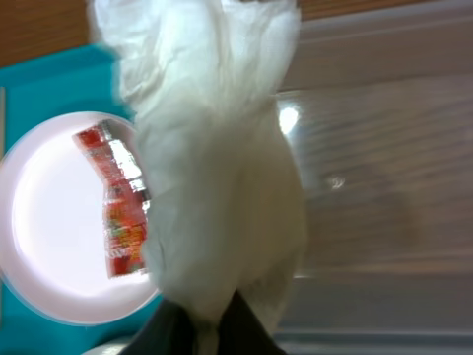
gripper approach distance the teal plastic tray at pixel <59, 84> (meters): 0.25
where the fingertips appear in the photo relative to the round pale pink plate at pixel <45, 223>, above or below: below
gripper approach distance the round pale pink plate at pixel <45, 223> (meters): 0.18
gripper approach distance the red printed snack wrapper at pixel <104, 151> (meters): 0.19
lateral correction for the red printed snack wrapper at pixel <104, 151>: left
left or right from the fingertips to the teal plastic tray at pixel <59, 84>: left
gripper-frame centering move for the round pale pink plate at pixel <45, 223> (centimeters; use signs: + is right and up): -15, -10
